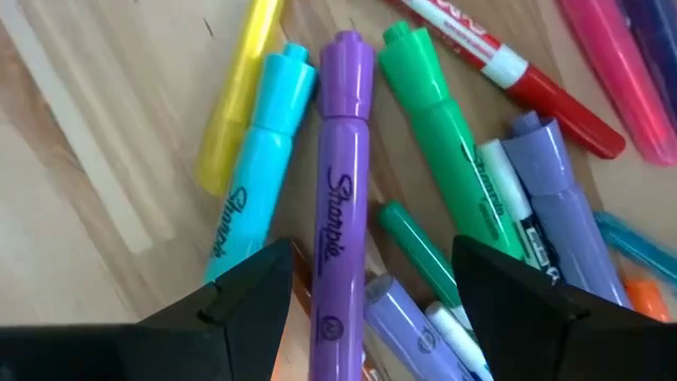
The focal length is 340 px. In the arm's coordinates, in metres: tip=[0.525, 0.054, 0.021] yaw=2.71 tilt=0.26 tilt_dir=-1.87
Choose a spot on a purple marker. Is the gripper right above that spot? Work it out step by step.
Purple marker: at (341, 179)
Spot straight below the gripper: (374, 235)
Error right in the picture ~ -0.013 m
Error up in the picture ~ 0.023 m
Picture right, in the arm's axes = (cos(yaw), sin(yaw)) = (cos(2.71), sin(2.71)) = (-0.908, 0.418)
Picture up, in the arm's axes = (-sin(yaw), cos(yaw)) = (-0.418, -0.908)
Move = error right * picture right + error up * picture up = -0.013 * (-0.908, 0.418) + 0.023 * (-0.418, -0.908) = (0.002, -0.026) m
New position = tip + move = (0.525, 0.054) + (0.002, -0.026) = (0.527, 0.028) m
Distance to move = sqrt(0.002**2 + (-0.026)**2) = 0.026 m
Lined up (within 0.02 m)? 0.026 >= 0.02, so no
